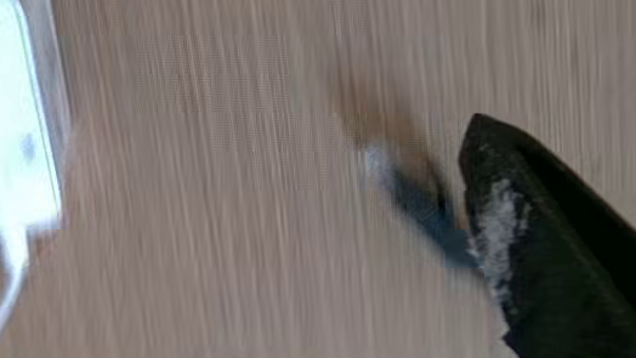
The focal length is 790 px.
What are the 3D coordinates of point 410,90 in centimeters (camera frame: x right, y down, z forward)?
(2.4, -2.5, 23.3)

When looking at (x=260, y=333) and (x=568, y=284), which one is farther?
(x=260, y=333)

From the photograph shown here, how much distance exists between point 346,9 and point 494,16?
4.0cm

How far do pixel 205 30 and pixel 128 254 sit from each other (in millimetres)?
69

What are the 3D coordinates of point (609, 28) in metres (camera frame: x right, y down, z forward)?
(0.077, -0.041, 0.238)

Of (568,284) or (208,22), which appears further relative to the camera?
(208,22)

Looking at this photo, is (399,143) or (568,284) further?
(399,143)

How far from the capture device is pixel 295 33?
0.22 metres

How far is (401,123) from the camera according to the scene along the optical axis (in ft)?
0.77

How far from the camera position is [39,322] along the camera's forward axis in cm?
22.9

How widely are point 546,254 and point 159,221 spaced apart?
13.8 cm

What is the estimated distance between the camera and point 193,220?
9.10 inches

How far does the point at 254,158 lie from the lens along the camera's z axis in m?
0.23

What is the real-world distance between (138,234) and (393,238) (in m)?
0.07

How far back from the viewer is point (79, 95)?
21.6cm

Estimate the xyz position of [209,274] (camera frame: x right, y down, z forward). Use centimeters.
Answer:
(-3.3, 2.9, 23.6)

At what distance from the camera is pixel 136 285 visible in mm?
232

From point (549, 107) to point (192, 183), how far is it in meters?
0.10

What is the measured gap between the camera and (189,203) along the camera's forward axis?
0.23m

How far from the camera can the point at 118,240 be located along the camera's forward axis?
22.8 cm

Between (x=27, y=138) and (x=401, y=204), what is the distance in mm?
120
